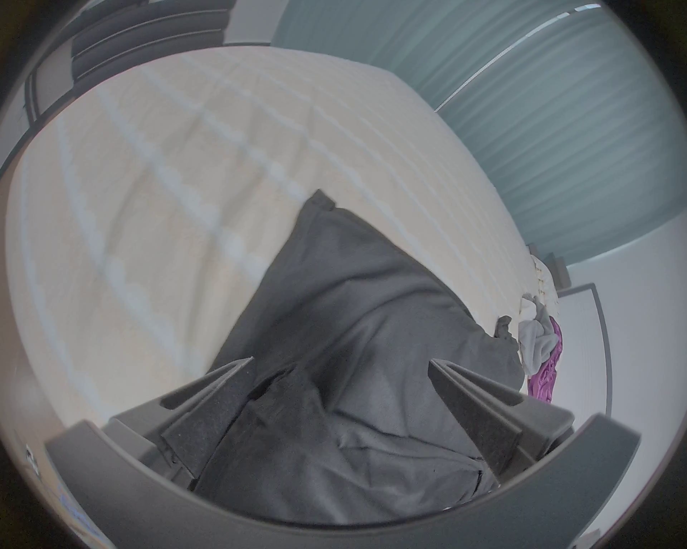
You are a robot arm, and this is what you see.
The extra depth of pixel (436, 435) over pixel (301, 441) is 0.06 m.
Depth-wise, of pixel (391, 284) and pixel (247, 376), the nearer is pixel (247, 376).
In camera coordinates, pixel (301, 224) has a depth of 0.15 m.
